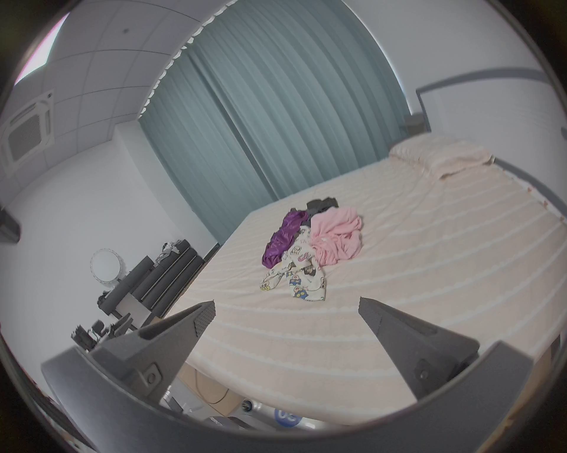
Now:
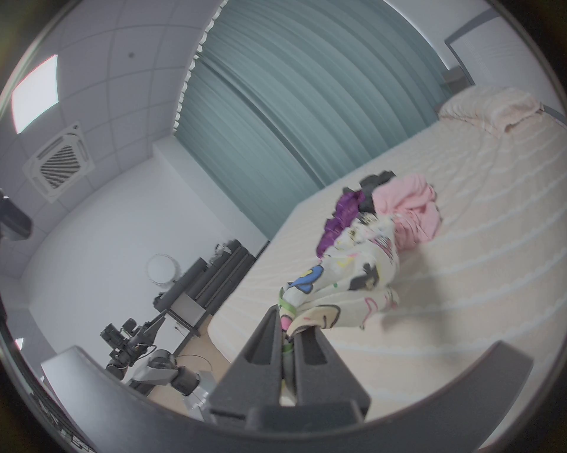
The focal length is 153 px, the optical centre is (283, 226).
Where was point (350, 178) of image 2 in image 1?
[300, 196]
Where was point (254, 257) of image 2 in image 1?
[203, 260]
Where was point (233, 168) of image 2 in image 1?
[191, 167]
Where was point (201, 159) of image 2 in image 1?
[161, 151]
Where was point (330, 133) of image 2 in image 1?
[290, 151]
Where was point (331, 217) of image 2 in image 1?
[278, 230]
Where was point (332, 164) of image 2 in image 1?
[287, 180]
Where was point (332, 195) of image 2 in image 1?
[282, 210]
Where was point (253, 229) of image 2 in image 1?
[204, 231]
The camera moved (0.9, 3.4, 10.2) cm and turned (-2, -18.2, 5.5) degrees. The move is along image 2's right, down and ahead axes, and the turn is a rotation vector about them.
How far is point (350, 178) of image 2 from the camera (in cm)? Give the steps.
In image 1: (300, 196)
Lens distortion: small
With the camera's turn undone = (300, 196) rotated by (2, 18.2, -5.5) degrees = (349, 183)
Parallax in y = 183 - 178 = 5 px, too small to triangulate
Depth: about 112.6 cm
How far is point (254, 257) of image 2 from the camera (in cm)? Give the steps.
In image 1: (203, 260)
Lens distortion: too large to triangulate
Depth: about 263.3 cm
